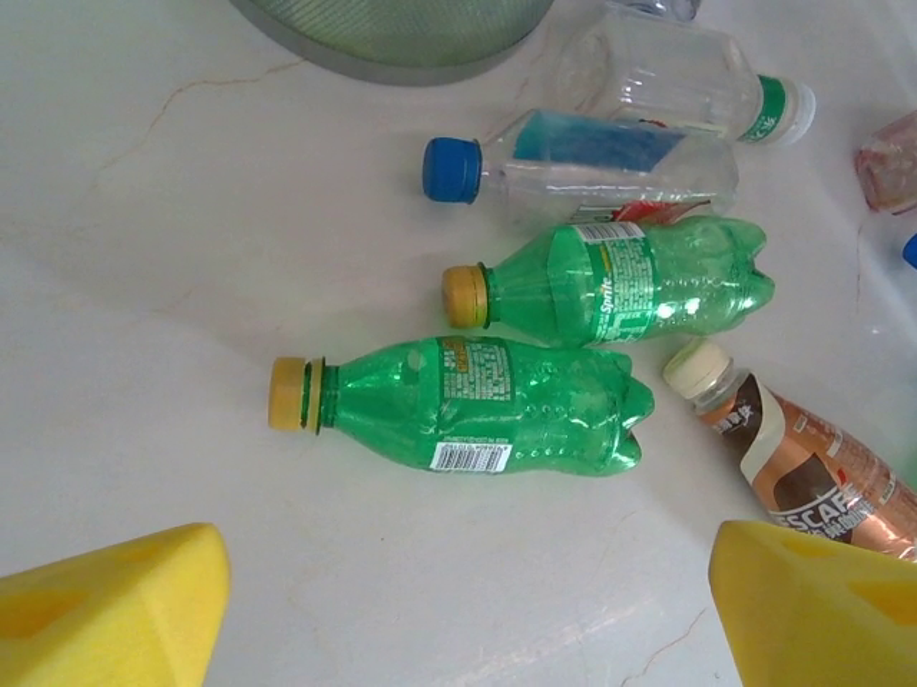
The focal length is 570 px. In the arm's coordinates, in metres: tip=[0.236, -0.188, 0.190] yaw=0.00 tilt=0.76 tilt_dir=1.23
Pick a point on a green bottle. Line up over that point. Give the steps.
Green bottle: pixel (450, 404)
Going straight down, the gripper lands at: (352, 513)
Offset right in the picture ≈ 0.029 m
Offset up in the picture ≈ 0.042 m
Picture right, in the arm's axes = (cos(yaw), sin(yaw)) = (cos(0.00), sin(0.00)) = (1.000, 0.000)
Picture up, in the arm's axes = (-sin(yaw), cos(yaw)) = (0.000, 1.000)
Move = offset right × picture right + offset up × picture up = 0.029 × (1.000, 0.000) + 0.042 × (0.000, 1.000) = (0.029, 0.042) m
New position = tip + move = (0.236, -0.188) + (0.029, 0.042) = (0.265, -0.146) m
Length of the move = √(0.029² + 0.042²) = 0.051 m
Lined up before moving (within 0.02 m)? 0.051 ≥ 0.02, so no
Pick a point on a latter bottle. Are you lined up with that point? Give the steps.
Latter bottle: pixel (820, 483)
Going straight down, the gripper lands at: (352, 513)
Offset right in the picture ≈ 0.219 m
Offset up in the picture ≈ 0.011 m
Picture right, in the arm's axes = (cos(yaw), sin(yaw)) = (cos(0.00), sin(0.00)) = (1.000, 0.000)
Picture up, in the arm's axes = (-sin(yaw), cos(yaw)) = (0.000, 1.000)
Move = offset right × picture right + offset up × picture up = 0.219 × (1.000, 0.000) + 0.011 × (0.000, 1.000) = (0.219, 0.011) m
New position = tip + move = (0.236, -0.188) + (0.219, 0.011) = (0.455, -0.177) m
Length of the move = √(0.219² + 0.011²) = 0.219 m
Lined up (within 0.02 m)? 0.219 ≥ 0.02, so no
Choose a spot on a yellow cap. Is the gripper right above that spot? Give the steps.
Yellow cap: pixel (463, 282)
Going straight down, the gripper lands at: (352, 513)
Offset right in the picture ≈ 0.043 m
Offset up in the picture ≈ 0.103 m
Picture right, in the arm's axes = (cos(yaw), sin(yaw)) = (cos(0.00), sin(0.00)) = (1.000, 0.000)
Picture up, in the arm's axes = (-sin(yaw), cos(yaw)) = (0.000, 1.000)
Move = offset right × picture right + offset up × picture up = 0.043 × (1.000, 0.000) + 0.103 × (0.000, 1.000) = (0.043, 0.103) m
New position = tip + move = (0.236, -0.188) + (0.043, 0.103) = (0.279, -0.085) m
Length of the move = √(0.043² + 0.103²) = 0.112 m
Lined up (within 0.02 m)? 0.112 ≥ 0.02, so no
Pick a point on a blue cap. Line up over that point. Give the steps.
Blue cap: pixel (450, 158)
Going straight down, the gripper lands at: (352, 513)
Offset right in the picture ≈ 0.034 m
Offset up in the picture ≈ 0.159 m
Picture right, in the arm's axes = (cos(yaw), sin(yaw)) = (cos(0.00), sin(0.00)) = (1.000, 0.000)
Picture up, in the arm's axes = (-sin(yaw), cos(yaw)) = (0.000, 1.000)
Move = offset right × picture right + offset up × picture up = 0.034 × (1.000, 0.000) + 0.159 × (0.000, 1.000) = (0.034, 0.159) m
New position = tip + move = (0.236, -0.188) + (0.034, 0.159) = (0.270, -0.029) m
Length of the move = √(0.034² + 0.159²) = 0.163 m
Lined up before moving (within 0.02 m)? 0.163 ≥ 0.02, so no
